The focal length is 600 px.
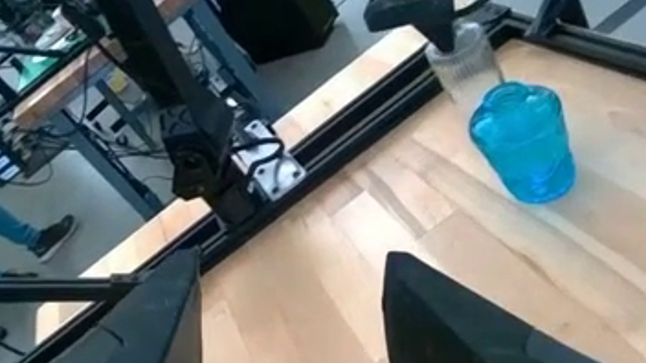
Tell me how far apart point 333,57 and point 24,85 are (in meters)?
1.462

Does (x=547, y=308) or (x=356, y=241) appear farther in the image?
(x=356, y=241)

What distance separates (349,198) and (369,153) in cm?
7.2

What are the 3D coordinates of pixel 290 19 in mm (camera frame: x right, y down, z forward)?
(-169, -812, 2981)

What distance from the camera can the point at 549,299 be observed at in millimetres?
457

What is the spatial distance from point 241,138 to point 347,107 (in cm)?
14.7

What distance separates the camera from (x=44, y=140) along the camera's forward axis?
6.961ft

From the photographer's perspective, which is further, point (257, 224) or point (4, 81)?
point (4, 81)

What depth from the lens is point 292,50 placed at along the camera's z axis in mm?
3116

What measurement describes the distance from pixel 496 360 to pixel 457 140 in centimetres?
58.0

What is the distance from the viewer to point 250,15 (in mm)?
3039

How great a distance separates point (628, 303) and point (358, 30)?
2.628 m

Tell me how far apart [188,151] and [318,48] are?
2542 millimetres

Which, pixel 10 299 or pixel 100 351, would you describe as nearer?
pixel 100 351

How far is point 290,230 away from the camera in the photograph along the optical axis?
2.202ft

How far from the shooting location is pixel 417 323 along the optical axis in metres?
0.091

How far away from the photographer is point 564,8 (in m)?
0.667

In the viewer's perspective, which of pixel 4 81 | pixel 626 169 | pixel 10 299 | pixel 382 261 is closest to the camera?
pixel 626 169

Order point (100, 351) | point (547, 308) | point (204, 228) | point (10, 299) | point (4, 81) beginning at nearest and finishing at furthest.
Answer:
1. point (100, 351)
2. point (547, 308)
3. point (10, 299)
4. point (204, 228)
5. point (4, 81)

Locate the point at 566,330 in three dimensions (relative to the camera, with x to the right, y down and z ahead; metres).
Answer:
(0.166, 0.104, 0.435)

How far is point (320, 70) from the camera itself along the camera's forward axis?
288.9 cm

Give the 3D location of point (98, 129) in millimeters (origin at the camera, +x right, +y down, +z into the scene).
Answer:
(-949, -222, 2410)

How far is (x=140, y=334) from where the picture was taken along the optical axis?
7.2 centimetres
